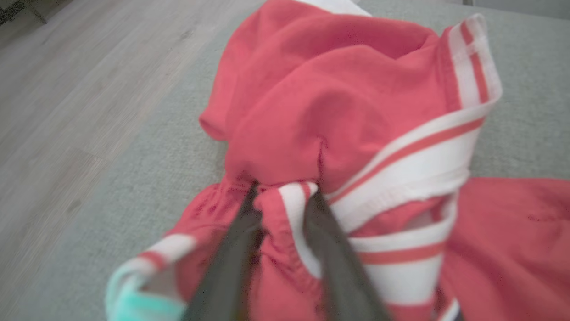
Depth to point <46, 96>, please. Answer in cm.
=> That's 74 centimetres.
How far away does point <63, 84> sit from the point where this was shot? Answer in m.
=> Somewhere near 0.76 metres.
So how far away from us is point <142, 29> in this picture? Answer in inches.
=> I'd say 35 inches.
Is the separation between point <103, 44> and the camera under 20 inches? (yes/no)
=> no
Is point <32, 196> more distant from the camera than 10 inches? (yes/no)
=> yes
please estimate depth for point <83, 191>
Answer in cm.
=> I'd estimate 55 centimetres.
